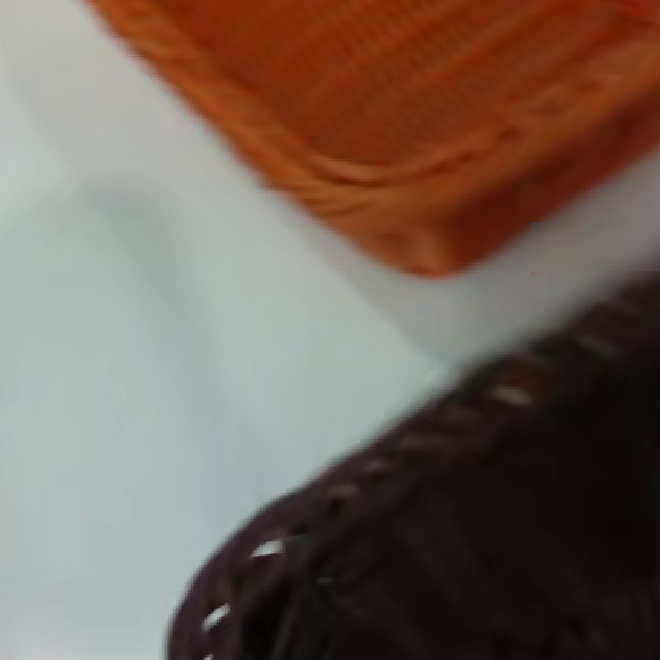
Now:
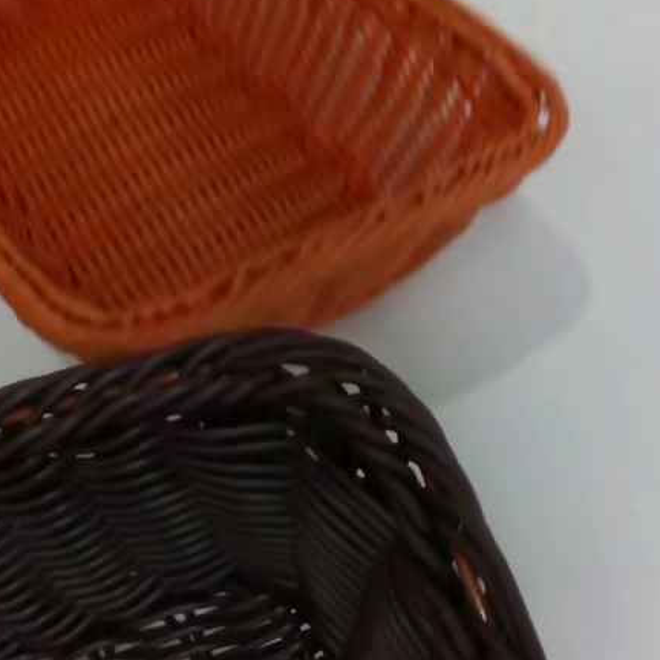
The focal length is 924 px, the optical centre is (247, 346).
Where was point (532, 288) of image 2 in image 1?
out of view
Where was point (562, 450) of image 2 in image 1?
out of view
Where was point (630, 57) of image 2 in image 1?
out of view
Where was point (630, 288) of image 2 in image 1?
out of view
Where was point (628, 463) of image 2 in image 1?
out of view
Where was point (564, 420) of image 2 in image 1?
out of view
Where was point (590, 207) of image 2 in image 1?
out of view
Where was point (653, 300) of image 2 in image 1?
out of view
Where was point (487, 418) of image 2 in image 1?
out of view
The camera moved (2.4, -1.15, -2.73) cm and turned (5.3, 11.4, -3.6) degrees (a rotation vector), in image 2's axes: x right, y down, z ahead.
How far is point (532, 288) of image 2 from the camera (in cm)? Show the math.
In image 1: out of view, so can't triangulate
Estimated depth: about 37.3 cm
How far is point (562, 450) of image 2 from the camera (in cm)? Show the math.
In image 1: out of view, so can't triangulate
Estimated depth: about 33.4 cm
